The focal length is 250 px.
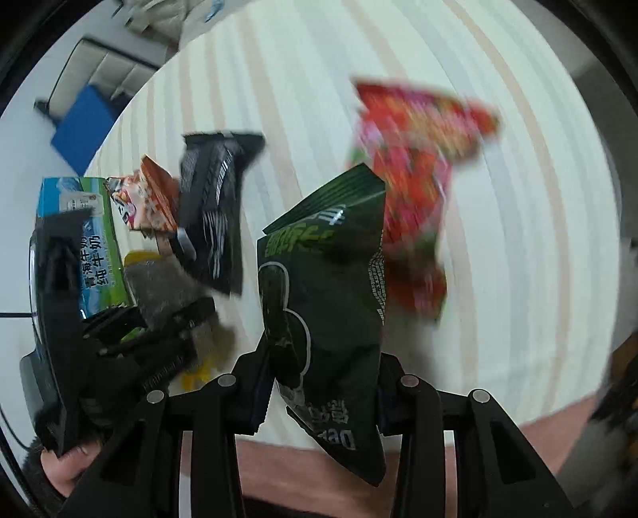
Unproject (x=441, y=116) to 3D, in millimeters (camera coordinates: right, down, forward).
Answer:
(75, -94, 113)

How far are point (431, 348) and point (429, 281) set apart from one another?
0.046 metres

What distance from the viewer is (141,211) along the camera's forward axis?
165mm

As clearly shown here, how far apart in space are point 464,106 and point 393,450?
271 millimetres

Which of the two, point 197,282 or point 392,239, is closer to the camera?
point 392,239

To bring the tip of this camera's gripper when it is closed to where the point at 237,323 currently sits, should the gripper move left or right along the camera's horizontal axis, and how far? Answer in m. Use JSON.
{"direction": "left", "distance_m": 0.068}

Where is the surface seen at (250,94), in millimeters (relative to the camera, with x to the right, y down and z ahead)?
(-53, -139, 152)

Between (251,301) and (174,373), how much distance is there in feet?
0.275

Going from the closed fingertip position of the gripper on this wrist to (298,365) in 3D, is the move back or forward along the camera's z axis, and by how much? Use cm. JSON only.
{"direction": "back", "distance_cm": 4.7}

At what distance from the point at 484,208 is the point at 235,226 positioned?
172 millimetres

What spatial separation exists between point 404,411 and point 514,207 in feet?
0.429

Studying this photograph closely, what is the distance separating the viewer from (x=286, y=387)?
0.306 feet

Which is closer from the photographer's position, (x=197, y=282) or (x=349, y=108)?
(x=349, y=108)

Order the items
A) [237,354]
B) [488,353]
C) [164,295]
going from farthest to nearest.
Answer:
1. [237,354]
2. [164,295]
3. [488,353]

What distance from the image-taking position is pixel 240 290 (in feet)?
0.620

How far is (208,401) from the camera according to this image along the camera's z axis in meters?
0.065

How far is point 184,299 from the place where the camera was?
164 mm

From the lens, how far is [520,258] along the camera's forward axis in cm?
11.3

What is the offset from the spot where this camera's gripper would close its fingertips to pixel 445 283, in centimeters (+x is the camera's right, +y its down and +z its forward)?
(7.6, -2.9, 0.5)

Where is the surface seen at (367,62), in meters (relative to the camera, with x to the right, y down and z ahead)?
(0.034, -0.141, 0.119)

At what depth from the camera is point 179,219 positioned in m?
0.164

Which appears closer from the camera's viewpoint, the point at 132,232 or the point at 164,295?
the point at 164,295

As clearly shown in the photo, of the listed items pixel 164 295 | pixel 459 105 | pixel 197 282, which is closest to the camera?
pixel 459 105

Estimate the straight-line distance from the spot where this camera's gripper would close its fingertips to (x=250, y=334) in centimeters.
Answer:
8.8

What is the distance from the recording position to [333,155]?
0.143 meters

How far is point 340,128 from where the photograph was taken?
0.451 ft
